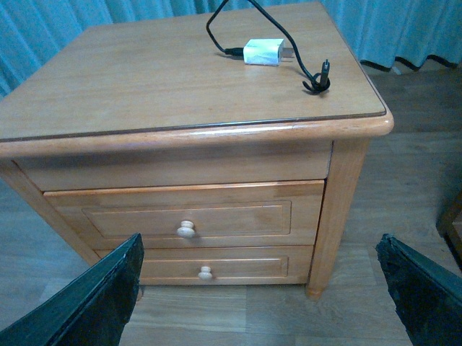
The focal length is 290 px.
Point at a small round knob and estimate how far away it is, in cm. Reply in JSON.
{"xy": [185, 231], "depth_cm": 39.5}
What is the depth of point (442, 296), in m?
0.072
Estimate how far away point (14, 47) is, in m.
1.129
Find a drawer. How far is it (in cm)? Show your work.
Position in the image: (258, 214)
Edge pixels: (67, 222), (319, 212)
Apparent size = sqrt((319 - 67)^2 + (222 - 212)^2) = 252 px
Actual size ≈ 36.8 cm
Depth = focal length * actual size / apparent size = 290 * 36.8 / 252 = 42.3 cm
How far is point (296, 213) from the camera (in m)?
0.388
